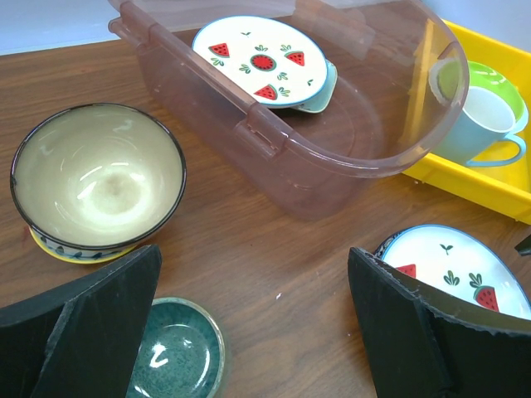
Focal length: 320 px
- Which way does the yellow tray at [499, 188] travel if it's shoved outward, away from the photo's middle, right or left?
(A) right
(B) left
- A
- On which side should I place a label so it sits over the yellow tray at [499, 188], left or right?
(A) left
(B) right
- B
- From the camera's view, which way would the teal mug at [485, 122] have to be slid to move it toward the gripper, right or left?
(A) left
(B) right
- A
